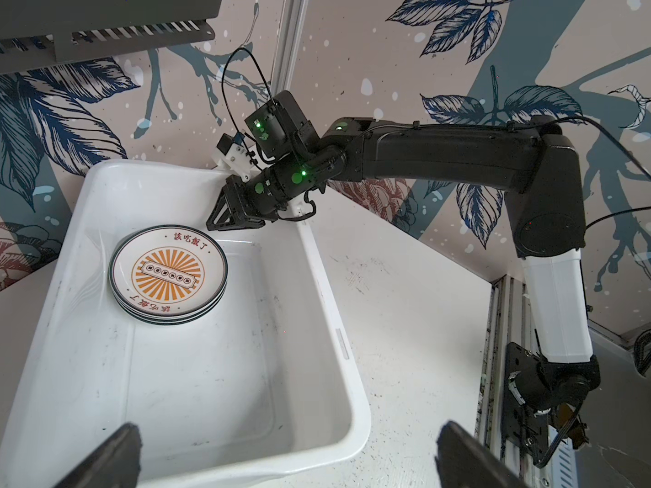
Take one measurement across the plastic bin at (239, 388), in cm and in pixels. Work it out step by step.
Physical size ≈ 31.5 cm
Edge pixels: (32, 342), (337, 311)
Apparent size = √((337 − 32)² + (342 − 311)²) = 307 px
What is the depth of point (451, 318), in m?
0.639
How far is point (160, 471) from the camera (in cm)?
36.5
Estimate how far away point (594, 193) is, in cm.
59.4
